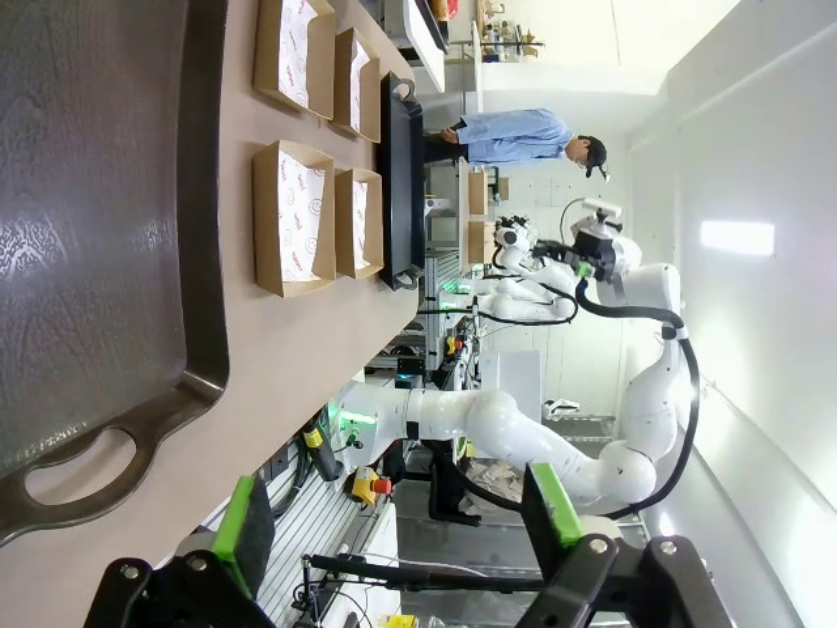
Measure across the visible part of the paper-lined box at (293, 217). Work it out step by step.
Physical span ≈ 15.7 cm
Endpoints: (292, 143), (295, 296)
Span in pixels = √((295 - 292)² + (296 - 143)²) = 153 px
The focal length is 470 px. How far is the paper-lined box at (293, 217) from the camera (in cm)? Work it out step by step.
Distance from the camera = focal length × physical span / span in pixels = 470 × 15.7 / 153 = 48.2 cm
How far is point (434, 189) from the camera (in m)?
2.948
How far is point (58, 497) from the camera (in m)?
0.198
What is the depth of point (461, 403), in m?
1.027
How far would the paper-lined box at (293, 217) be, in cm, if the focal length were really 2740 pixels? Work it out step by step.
Distance from the camera = focal length × physical span / span in pixels = 2740 × 15.7 / 153 = 281.2 cm
